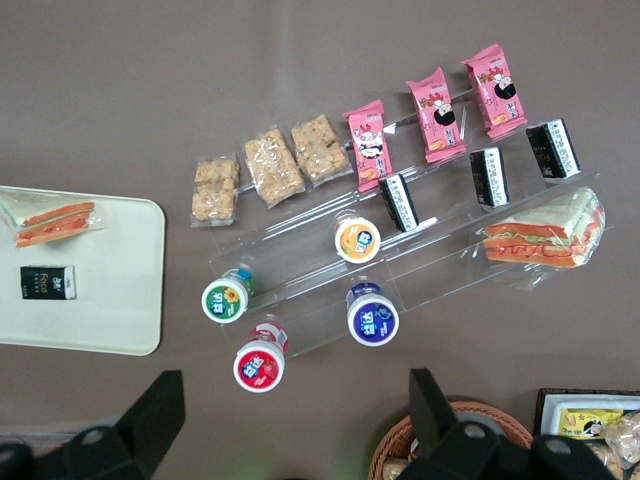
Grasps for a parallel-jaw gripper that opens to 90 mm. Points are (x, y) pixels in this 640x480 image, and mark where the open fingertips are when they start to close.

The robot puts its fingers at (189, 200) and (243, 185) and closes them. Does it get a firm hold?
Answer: Yes

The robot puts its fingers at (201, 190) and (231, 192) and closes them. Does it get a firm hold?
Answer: No

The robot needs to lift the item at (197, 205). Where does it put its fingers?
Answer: [[190, 191], [243, 192]]

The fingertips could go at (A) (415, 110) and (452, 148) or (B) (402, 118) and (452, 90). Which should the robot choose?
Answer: B

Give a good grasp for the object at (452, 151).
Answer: [[408, 137], [459, 121]]

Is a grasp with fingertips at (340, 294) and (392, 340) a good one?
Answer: Yes

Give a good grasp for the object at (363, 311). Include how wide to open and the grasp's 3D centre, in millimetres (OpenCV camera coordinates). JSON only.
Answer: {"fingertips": [[339, 325], [401, 302]], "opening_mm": 75, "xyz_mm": [53, 85, 445]}

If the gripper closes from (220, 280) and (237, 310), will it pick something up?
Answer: No

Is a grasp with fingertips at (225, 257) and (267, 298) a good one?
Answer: No

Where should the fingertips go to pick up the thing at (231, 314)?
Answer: [[208, 275], [250, 315]]

